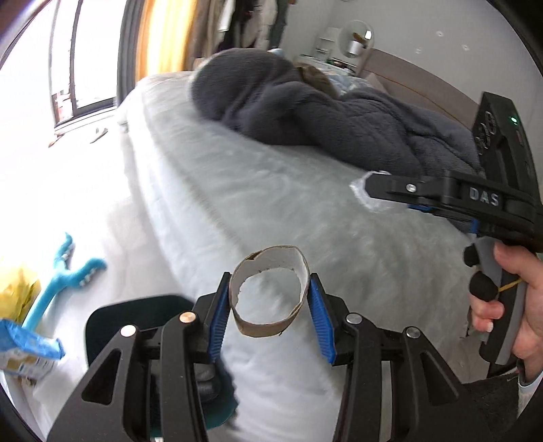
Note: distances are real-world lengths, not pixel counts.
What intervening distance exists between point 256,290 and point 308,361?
0.073 meters

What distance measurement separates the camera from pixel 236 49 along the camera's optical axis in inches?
11.64

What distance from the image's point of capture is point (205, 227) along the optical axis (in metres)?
0.214

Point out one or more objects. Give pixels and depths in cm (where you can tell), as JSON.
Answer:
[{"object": "dark round bin", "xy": [136, 316], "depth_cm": 25.9}, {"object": "bubble wrap", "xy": [363, 193], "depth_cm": 14.0}, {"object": "torn cardboard tube ring", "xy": [270, 321]}]

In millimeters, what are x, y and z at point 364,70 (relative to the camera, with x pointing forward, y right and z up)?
(1509, 950, 1553)

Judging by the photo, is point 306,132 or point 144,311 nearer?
point 144,311

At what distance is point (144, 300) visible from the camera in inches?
10.51

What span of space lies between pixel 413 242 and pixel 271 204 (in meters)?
0.207

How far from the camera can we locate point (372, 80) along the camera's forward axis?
51.40 inches

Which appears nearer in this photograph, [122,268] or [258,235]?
[258,235]

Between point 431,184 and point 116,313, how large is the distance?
0.405 m

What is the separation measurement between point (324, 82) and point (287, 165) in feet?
1.503

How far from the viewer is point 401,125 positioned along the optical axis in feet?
1.456

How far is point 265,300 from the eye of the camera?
0.161m

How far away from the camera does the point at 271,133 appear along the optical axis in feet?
1.098

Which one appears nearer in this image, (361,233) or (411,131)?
(361,233)

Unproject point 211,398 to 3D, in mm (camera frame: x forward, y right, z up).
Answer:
(366, -143, -422)

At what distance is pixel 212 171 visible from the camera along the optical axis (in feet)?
0.859
